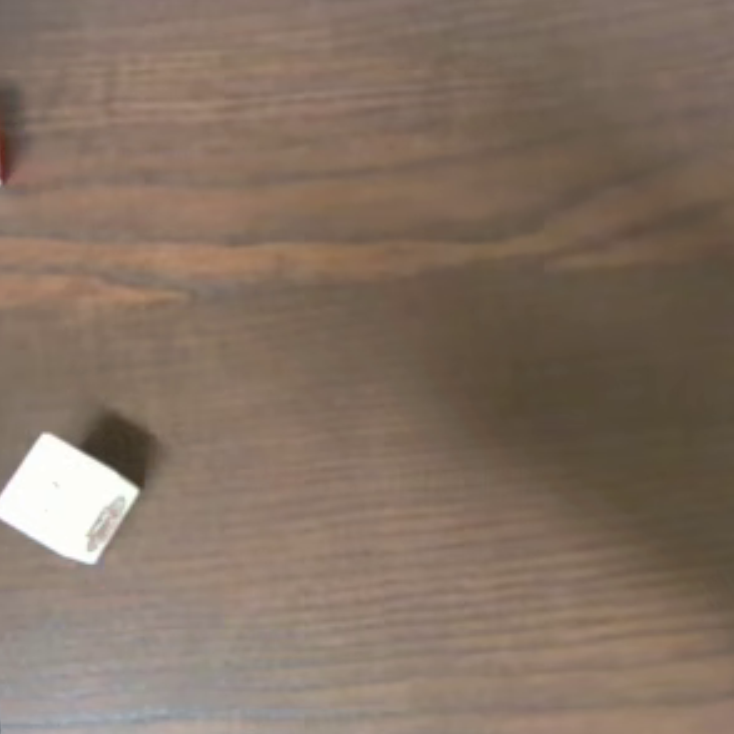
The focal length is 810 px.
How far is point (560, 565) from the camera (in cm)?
28.5
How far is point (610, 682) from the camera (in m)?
0.275
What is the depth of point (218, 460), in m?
0.292
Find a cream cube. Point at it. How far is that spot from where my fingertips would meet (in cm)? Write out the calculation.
Where the fingertips would meet: at (375, 733), depth ≈ 9.5 cm
Cream cube: at (66, 498), depth ≈ 25.8 cm
Forward = object depth - fingertip depth = 25.8 - 9.5 = 16.3 cm
Right of the fingertips ≈ -9.9 cm
Down from the fingertips ≈ -1.5 cm
Straight-line distance = sqrt(forward^2 + right^2 + down^2) = sqrt(16.3^2 + (-9.9)^2 + (-1.5)^2) = 19.1 cm
